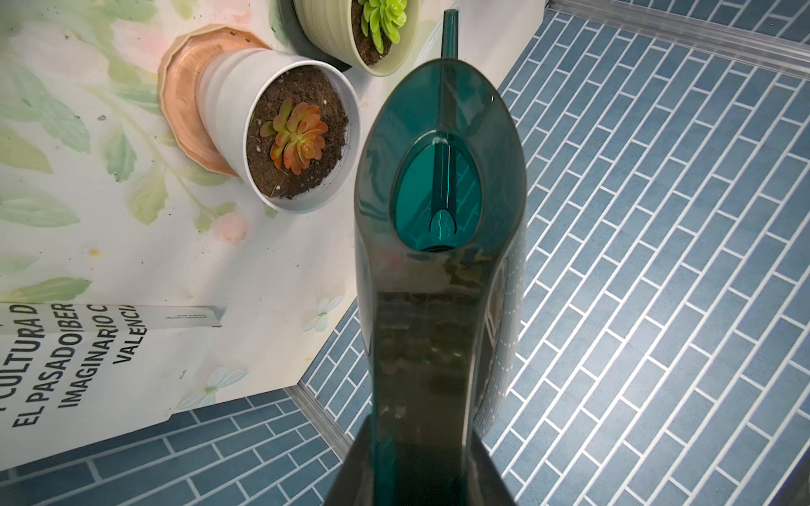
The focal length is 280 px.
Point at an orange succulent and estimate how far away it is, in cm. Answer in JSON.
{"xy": [299, 125], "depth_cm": 25.7}
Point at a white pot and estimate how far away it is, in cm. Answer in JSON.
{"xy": [243, 71], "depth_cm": 22.4}
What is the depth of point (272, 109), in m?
0.246
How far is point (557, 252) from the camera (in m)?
0.654
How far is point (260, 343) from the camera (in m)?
0.556
